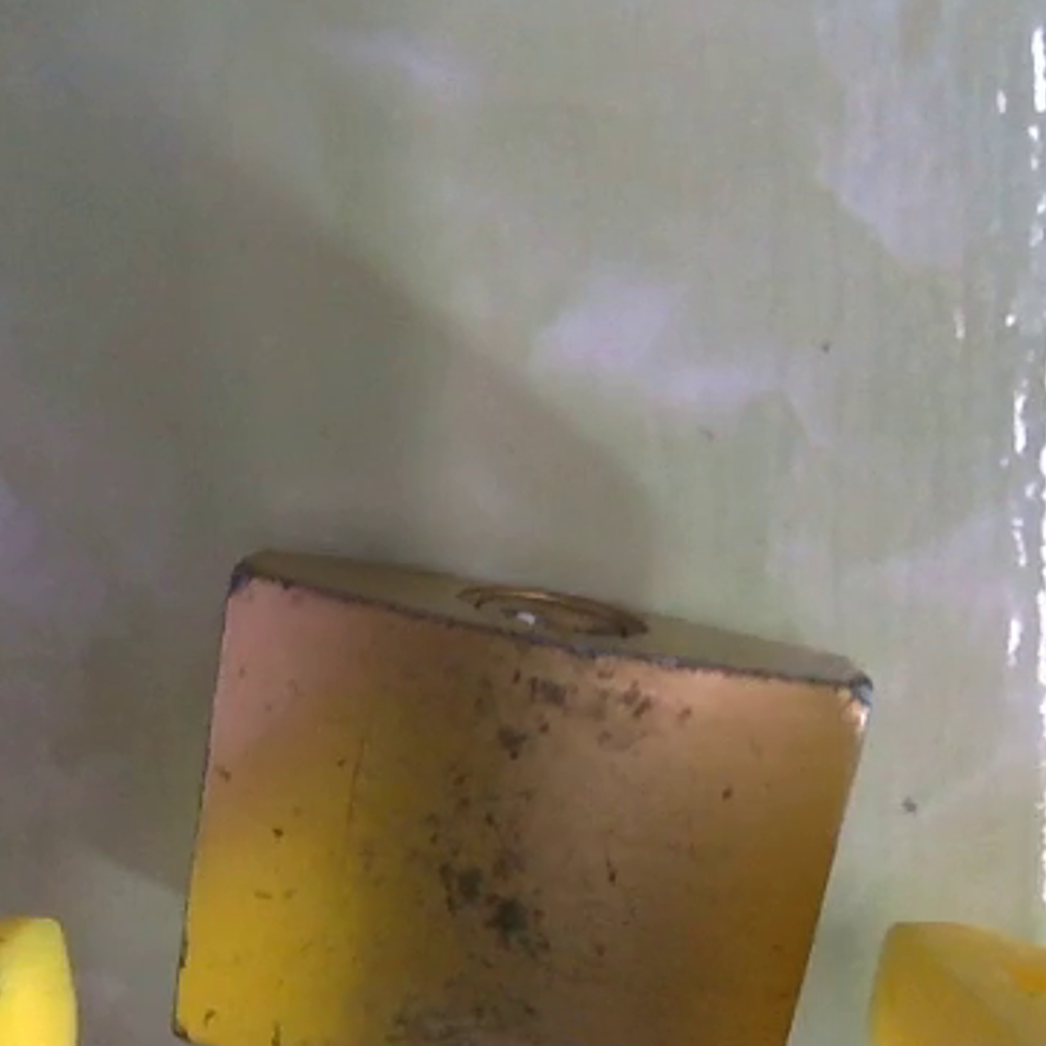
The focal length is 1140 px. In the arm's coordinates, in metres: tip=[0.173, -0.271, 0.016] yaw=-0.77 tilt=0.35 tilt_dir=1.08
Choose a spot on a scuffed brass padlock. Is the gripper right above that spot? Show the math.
Scuffed brass padlock: pixel (518, 842)
Spot straight below the gripper: (469, 906)
Error right in the picture ≈ 0.004 m
Error up in the picture ≈ 0.011 m
Picture right, in the arm's axes = (cos(yaw), sin(yaw)) = (cos(-0.77), sin(-0.77)) = (0.718, -0.696)
Picture up, in the arm's axes = (-sin(yaw), cos(yaw)) = (0.696, 0.718)
Move = error right * picture right + error up * picture up = 0.004 * (0.718, -0.696) + 0.011 * (0.696, 0.718) = (0.011, 0.005) m
New position = tip + move = (0.173, -0.271) + (0.011, 0.005) = (0.184, -0.266) m
Distance to move = sqrt(0.011^2 + 0.005^2) = 0.012 m
Lined up (within 0.02 m)? 0.012 < 0.02, so yes
